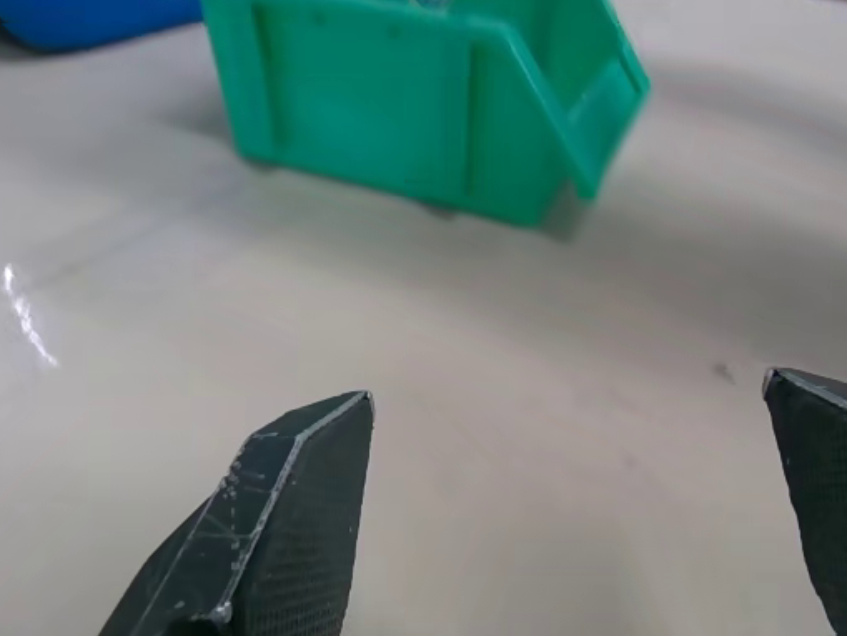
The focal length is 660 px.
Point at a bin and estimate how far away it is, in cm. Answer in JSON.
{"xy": [428, 87], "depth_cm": 23.8}
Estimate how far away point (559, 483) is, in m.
0.174
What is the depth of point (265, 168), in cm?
30.1
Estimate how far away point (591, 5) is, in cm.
29.2
